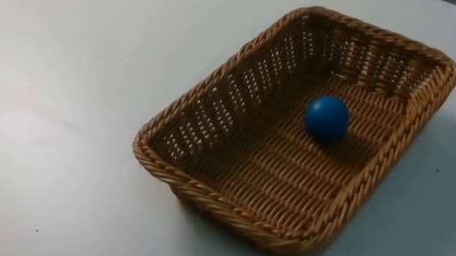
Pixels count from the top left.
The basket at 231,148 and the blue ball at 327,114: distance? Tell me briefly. Roughly 10.0cm in a straight line.
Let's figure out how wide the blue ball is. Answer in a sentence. My estimate is 4.2cm.
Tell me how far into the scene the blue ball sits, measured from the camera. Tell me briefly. Roughly 51.2cm from the viewpoint.
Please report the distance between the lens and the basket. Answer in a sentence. It's 53.7cm away.
